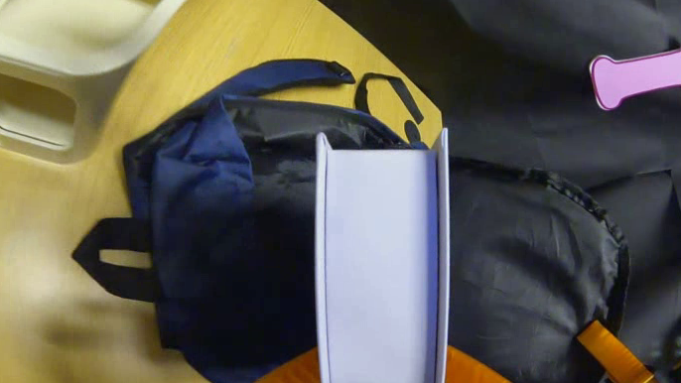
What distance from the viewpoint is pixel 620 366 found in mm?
119

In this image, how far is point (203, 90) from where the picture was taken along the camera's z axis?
26.9 cm

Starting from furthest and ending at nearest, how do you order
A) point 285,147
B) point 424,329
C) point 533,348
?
point 285,147 → point 533,348 → point 424,329

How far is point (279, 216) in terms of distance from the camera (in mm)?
241

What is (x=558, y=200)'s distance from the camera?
192 mm

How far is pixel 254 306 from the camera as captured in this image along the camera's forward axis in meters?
0.213

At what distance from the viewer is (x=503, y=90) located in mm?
509

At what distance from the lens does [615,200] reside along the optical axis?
54.3 cm

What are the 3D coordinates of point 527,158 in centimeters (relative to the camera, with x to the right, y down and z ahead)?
(37.7, -8.5, 55.5)

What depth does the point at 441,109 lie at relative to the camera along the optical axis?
62.1 cm

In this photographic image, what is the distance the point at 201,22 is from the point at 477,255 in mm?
368

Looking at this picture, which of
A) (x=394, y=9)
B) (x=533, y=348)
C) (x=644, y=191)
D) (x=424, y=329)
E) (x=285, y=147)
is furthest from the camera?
(x=644, y=191)

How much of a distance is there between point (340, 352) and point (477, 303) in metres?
0.138

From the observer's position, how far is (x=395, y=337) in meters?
0.090

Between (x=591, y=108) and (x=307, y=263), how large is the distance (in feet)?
2.060

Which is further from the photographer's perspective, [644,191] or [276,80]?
[644,191]

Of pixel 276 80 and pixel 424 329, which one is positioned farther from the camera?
pixel 276 80

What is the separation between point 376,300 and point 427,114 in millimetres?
564

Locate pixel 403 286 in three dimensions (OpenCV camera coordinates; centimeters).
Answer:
(2.0, 3.4, 9.4)

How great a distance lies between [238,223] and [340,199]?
0.142 metres

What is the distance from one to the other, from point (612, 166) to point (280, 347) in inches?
32.59

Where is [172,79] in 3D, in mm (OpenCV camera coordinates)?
(-160, -119, 246)

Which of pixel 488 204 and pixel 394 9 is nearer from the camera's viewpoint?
pixel 488 204
